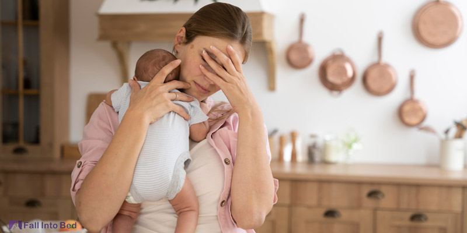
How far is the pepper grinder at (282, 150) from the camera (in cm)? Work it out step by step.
Edges: (282, 134), (281, 162)
True span: about 19.4 cm
Apparent span = sqrt((282 - 281)^2 + (162 - 134)^2) = 28 px
Focal length: about 440 px
Depth = focal length * true span / apparent span = 440 * 19.4 / 28 = 304.9 cm
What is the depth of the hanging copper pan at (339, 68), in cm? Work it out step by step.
Edges: (323, 85), (351, 60)
True span: about 26.6 cm
Apparent span = sqrt((351 - 323)^2 + (85 - 60)^2) = 38 px
Depth = focal length * true span / apparent span = 440 * 26.6 / 38 = 308.0 cm
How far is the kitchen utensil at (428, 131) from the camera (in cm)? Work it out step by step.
Edges: (418, 127), (442, 138)
True span: about 17.4 cm
Apparent span = sqrt((442 - 418)^2 + (138 - 127)^2) = 26 px
Depth = focal length * true span / apparent span = 440 * 17.4 / 26 = 294.5 cm
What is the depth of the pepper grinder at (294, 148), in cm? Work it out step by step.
Edges: (294, 130), (294, 162)
True span: about 22.6 cm
Apparent span = 162 - 130 = 32 px
Depth = focal length * true span / apparent span = 440 * 22.6 / 32 = 310.8 cm
